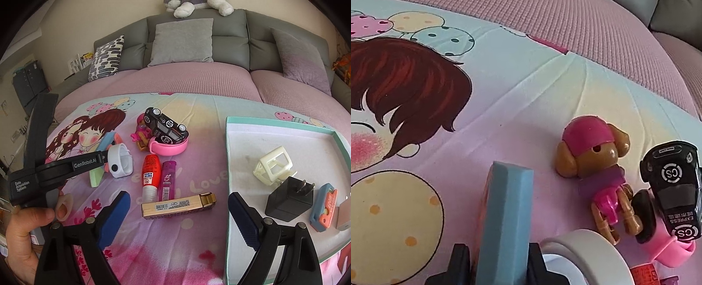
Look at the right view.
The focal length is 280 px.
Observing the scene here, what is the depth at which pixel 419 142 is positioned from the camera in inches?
6.05

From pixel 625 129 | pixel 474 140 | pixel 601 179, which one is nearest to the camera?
pixel 601 179

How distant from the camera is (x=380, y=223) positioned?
0.12 metres

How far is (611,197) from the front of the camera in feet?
0.45

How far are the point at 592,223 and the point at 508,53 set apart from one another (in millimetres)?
171

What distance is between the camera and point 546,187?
0.16 metres

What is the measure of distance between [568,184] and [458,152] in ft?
0.23

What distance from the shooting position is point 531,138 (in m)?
0.18

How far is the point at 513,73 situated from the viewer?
0.756 ft

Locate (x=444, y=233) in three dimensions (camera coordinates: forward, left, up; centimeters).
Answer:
(12.6, 4.0, -4.4)

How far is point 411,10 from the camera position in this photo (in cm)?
27.2

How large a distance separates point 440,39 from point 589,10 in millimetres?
347

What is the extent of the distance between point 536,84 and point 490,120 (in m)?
0.07

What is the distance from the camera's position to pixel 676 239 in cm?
13.0

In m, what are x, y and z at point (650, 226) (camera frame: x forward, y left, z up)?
(0.139, -0.070, -0.044)

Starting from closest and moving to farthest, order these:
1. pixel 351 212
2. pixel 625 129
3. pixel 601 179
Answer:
pixel 351 212 < pixel 601 179 < pixel 625 129

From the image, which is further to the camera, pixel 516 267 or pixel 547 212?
pixel 547 212

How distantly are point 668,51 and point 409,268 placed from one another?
0.78 m

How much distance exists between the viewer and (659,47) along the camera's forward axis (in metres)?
0.55

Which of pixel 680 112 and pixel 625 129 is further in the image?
pixel 680 112

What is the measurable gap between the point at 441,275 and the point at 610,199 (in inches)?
3.47

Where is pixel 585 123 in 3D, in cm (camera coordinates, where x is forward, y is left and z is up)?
(16.5, -3.5, 1.2)

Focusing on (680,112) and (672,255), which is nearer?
(672,255)
